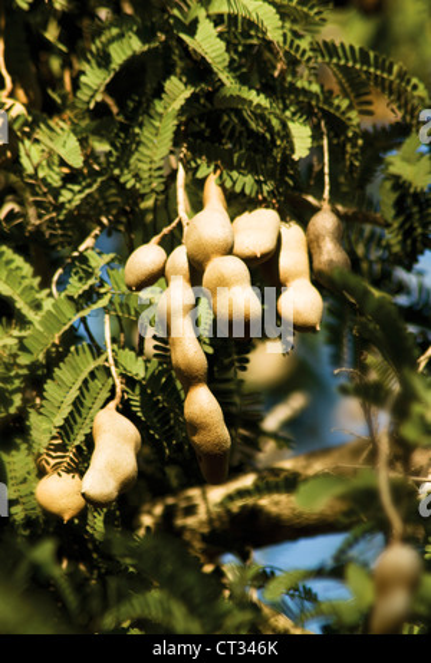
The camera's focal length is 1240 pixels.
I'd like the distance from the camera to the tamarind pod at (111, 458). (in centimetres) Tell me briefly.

78 cm from the camera.

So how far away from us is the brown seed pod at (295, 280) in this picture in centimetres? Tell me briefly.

84 cm, roughly.

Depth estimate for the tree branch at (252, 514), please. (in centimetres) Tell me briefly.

That's 106 cm.

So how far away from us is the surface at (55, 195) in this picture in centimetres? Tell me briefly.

Close to 96 cm.

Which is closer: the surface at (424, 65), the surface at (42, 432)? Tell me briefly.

It's the surface at (42, 432).

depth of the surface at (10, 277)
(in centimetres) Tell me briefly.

92 cm.

